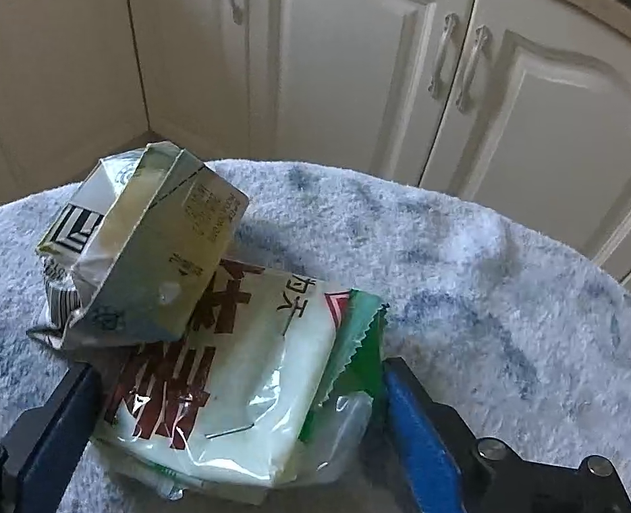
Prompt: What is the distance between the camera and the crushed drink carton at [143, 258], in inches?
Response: Approximately 4.0 in.

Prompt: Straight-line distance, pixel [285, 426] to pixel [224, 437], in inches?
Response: Looks like 0.6 in.

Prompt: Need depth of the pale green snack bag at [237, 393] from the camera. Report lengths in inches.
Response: The depth is 3.8 in.

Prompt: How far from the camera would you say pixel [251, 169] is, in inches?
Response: I'd estimate 6.8 in.

